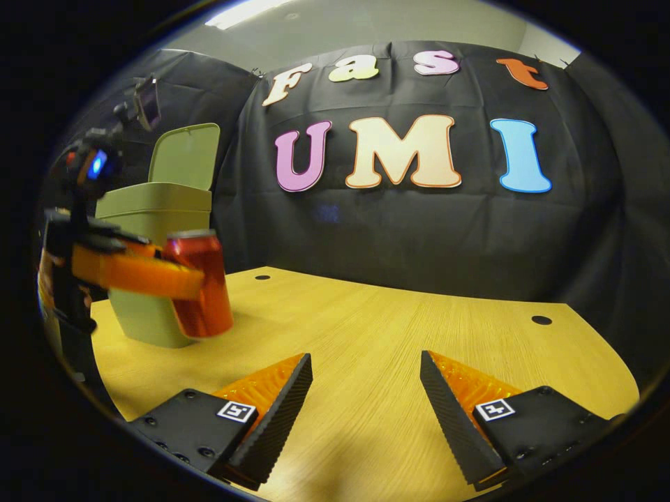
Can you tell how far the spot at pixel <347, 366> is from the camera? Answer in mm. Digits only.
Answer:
271
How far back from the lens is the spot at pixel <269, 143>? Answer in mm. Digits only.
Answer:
853
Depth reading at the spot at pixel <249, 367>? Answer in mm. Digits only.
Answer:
257
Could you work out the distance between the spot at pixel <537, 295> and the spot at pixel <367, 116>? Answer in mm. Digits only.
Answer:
842
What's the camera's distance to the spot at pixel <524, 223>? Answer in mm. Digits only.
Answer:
407
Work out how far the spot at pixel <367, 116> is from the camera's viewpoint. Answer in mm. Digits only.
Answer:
620
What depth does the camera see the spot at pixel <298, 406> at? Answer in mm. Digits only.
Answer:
98
